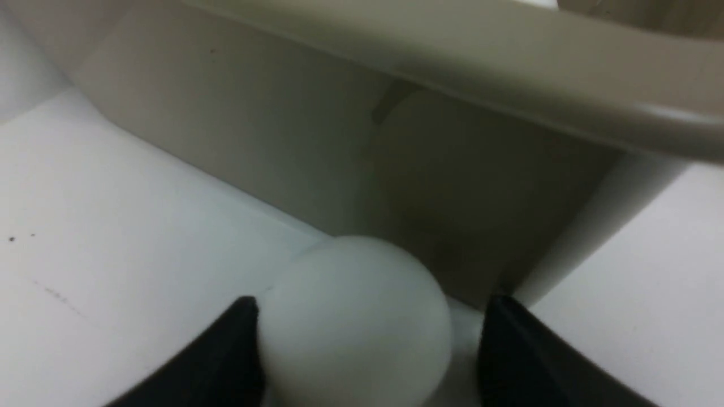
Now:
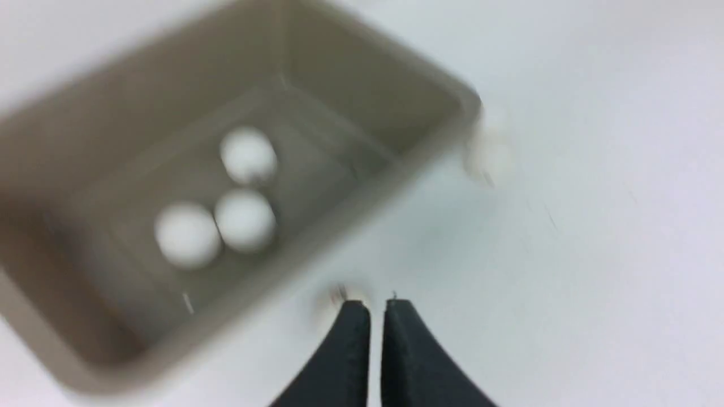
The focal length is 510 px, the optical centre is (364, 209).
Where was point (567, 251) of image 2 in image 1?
out of view
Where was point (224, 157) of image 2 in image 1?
out of view
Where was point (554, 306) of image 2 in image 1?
out of view
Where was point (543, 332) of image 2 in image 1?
out of view
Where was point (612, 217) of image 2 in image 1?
out of view
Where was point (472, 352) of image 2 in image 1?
out of view
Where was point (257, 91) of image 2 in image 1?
out of view
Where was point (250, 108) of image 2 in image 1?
out of view
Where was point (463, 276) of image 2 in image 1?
out of view
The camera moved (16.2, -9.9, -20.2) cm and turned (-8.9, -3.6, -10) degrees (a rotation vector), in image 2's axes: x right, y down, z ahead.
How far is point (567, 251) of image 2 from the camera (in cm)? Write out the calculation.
Same point in image 1: out of view, so can't triangulate
Depth by eye ≈ 39.2 cm
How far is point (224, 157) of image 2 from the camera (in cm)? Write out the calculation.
Same point in image 1: out of view, so can't triangulate
Depth by eye ≈ 38.2 cm
